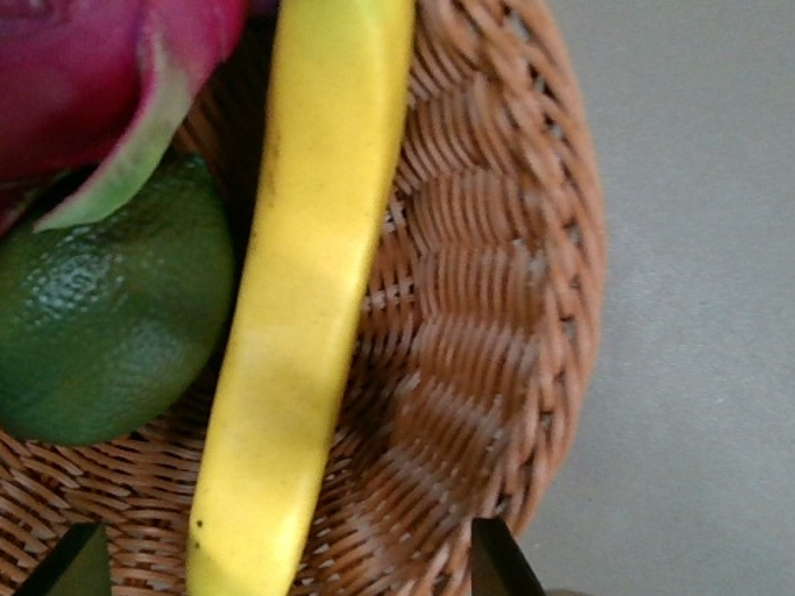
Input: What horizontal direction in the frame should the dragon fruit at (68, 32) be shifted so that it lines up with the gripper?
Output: right
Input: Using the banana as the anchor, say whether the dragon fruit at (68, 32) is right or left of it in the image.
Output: left
